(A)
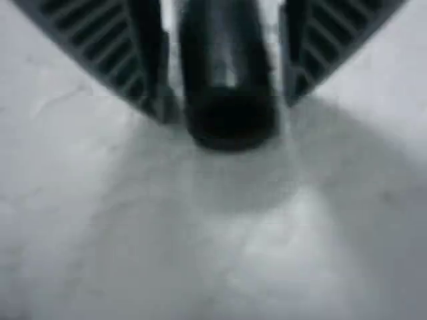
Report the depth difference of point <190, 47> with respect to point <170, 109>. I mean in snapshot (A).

-0.8 inches

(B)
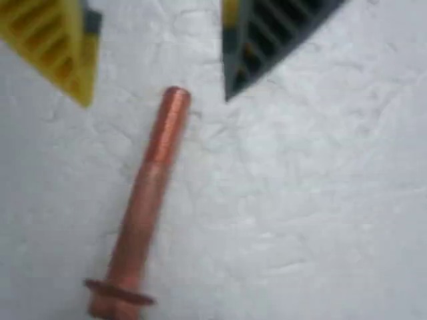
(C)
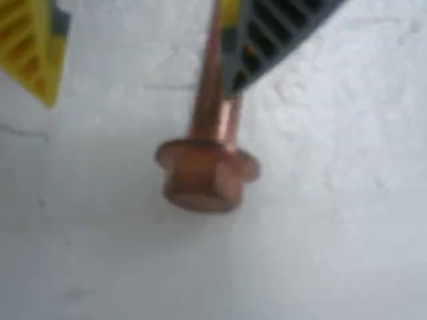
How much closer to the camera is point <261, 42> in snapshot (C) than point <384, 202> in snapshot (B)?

4.5 inches

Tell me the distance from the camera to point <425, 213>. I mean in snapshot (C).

5.8 inches

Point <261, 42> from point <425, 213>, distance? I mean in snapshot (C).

5.0 inches

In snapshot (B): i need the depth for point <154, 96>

8.9 inches

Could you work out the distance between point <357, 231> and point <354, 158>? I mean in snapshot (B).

1.9 inches

